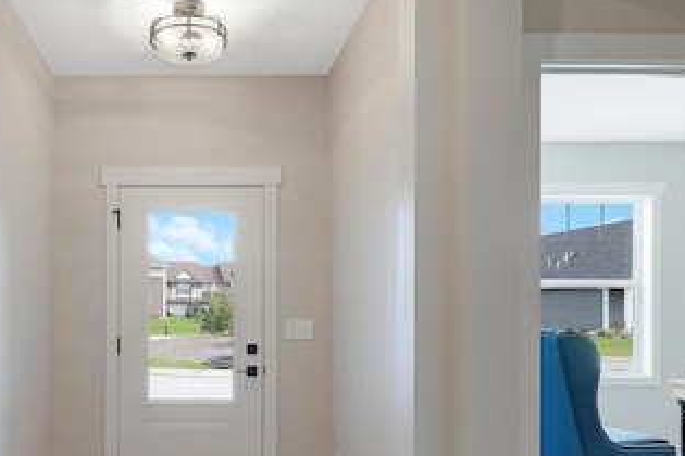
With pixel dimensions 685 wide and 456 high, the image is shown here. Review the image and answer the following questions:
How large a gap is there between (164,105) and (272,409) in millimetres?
1980

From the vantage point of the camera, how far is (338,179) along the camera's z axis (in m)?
4.27

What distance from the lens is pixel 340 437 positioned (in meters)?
4.08

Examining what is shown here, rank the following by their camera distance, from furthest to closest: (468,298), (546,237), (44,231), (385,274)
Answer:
(546,237), (44,231), (385,274), (468,298)

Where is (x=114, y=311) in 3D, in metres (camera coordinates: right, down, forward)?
(-1.39, 0.50, 4.19)

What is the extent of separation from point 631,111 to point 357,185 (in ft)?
9.04

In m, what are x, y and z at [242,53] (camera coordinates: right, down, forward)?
(-0.57, -0.97, 4.09)

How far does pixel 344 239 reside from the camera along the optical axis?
13.2 ft

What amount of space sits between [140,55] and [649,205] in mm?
4522

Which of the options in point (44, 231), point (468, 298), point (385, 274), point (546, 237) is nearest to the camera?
point (468, 298)

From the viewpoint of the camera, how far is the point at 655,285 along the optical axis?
650 cm

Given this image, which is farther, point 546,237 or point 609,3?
point 546,237

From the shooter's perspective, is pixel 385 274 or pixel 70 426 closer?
pixel 385 274

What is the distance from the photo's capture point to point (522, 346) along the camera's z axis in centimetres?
235

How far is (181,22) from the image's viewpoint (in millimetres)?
3349

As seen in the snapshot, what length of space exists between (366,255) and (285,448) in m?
1.51

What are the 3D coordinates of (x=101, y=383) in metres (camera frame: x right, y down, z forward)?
(-1.47, 0.95, 4.14)

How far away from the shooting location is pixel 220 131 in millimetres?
4399

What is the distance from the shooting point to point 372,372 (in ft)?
11.1

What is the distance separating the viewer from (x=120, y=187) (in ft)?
14.0

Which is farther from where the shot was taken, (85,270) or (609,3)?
(85,270)

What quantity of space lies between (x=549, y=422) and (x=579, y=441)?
0.31 meters

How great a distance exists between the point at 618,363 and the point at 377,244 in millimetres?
4008
